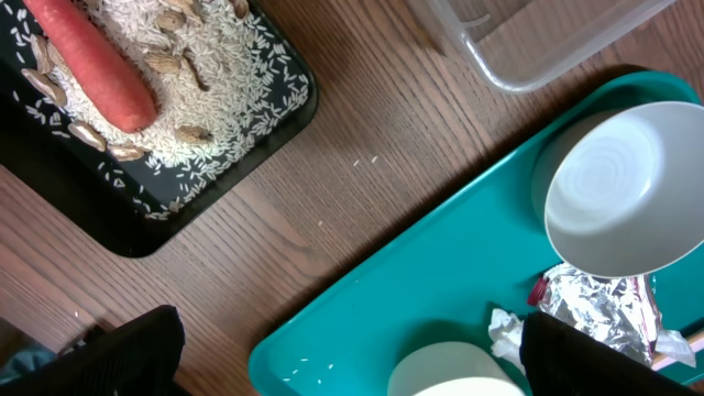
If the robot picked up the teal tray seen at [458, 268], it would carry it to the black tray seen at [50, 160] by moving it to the left in the frame.
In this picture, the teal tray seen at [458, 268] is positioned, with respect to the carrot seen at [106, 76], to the right.
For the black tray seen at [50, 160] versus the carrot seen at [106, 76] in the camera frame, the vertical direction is down.
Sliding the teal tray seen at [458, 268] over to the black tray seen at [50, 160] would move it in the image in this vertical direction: up.
